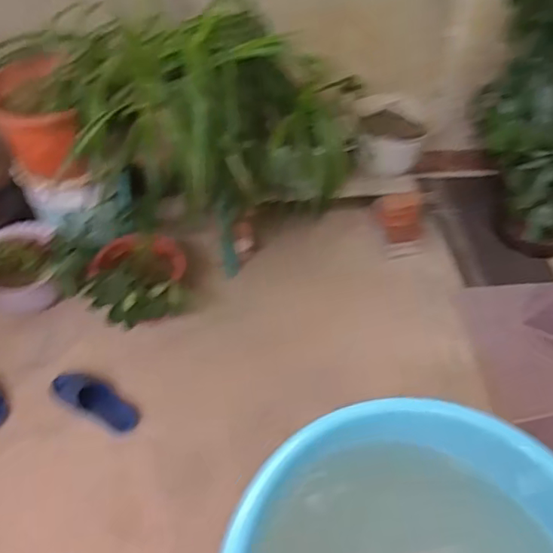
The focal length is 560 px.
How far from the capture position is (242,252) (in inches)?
70.19

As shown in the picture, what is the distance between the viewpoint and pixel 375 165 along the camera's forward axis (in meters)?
1.72

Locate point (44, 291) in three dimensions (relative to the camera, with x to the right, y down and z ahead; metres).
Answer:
(-0.652, 0.041, 1.569)

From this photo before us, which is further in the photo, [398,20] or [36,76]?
[398,20]

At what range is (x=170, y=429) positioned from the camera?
1.38 m

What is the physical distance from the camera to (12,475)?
1.34m

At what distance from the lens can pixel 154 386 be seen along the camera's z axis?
1.47 metres

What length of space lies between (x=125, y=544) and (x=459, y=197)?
1441 millimetres

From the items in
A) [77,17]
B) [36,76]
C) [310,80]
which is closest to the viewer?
[77,17]

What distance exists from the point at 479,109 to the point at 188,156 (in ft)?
2.87

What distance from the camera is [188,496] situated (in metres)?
1.27

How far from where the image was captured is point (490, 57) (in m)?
1.71

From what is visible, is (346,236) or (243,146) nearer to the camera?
(243,146)

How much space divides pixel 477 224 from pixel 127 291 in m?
1.14

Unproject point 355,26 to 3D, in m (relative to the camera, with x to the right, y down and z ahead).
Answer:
(0.255, -0.804, 1.800)

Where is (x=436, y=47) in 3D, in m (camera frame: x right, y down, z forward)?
(0.509, -0.727, 1.783)

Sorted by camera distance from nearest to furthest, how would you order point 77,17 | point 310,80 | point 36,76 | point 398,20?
1. point 77,17
2. point 36,76
3. point 310,80
4. point 398,20

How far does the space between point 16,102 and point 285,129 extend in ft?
2.34

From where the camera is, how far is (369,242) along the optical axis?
1.85 m

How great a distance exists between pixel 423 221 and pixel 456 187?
16.8cm

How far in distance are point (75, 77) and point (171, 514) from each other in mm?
1046

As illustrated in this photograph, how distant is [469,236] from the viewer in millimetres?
1835

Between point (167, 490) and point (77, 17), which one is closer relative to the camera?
point (77, 17)
